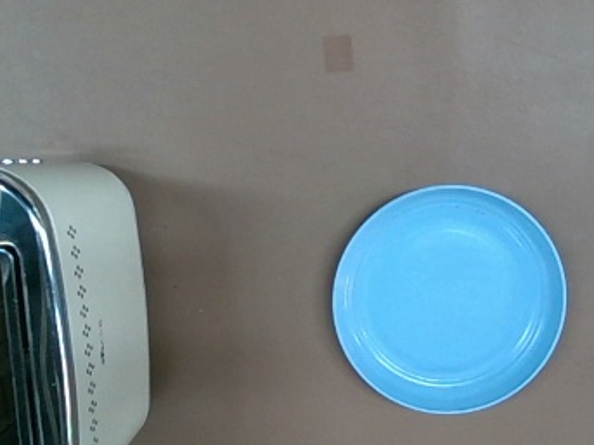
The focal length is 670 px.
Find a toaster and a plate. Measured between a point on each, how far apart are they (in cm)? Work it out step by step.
Toaster: at (19, 250), depth ≈ 40.1 cm
Plate: at (451, 288), depth ≈ 58.4 cm
Difference across the image ≈ 28.8 cm
Depth difference = 58.4 - 40.1 = 18.3 cm
Straight-line distance = √(difference across the image² + depth difference²) = √(28.8² + 18.3²) = 34.1 cm
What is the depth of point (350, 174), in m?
0.574
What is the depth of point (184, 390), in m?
0.600
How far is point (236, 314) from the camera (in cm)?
59.1
